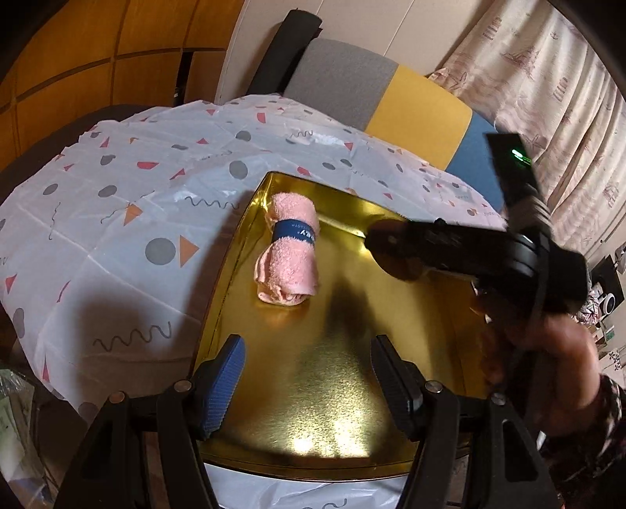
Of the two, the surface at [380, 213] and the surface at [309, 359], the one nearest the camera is the surface at [309, 359].
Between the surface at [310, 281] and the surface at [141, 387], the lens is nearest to the surface at [141, 387].
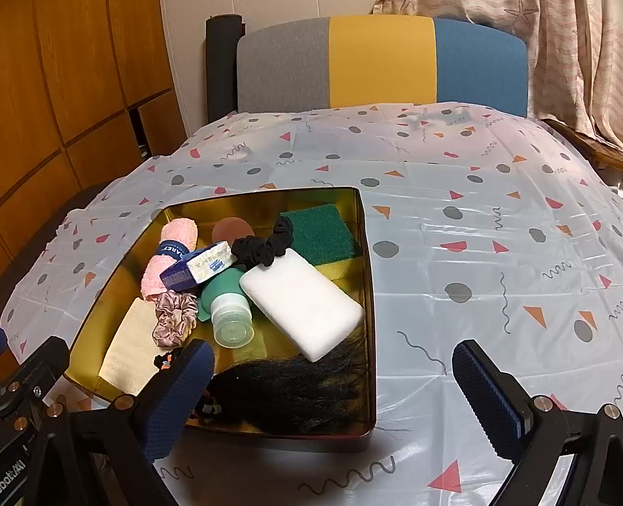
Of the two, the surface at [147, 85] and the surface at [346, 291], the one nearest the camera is the surface at [346, 291].
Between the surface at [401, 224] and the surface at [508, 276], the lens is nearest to the surface at [508, 276].
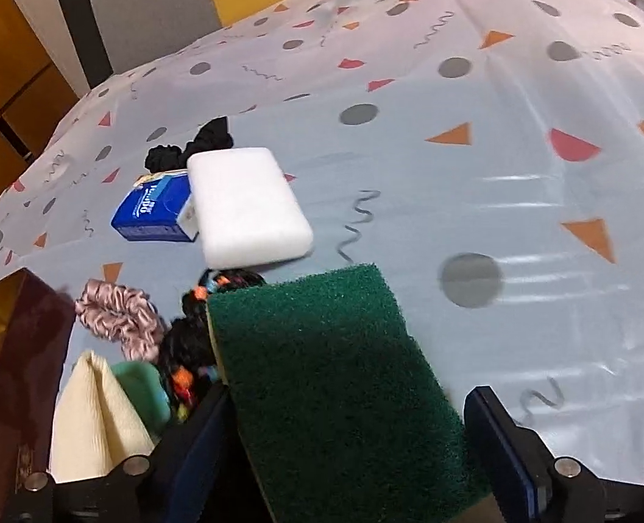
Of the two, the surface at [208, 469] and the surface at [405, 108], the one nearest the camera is the surface at [208, 469].
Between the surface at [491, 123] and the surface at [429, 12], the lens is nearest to the surface at [491, 123].
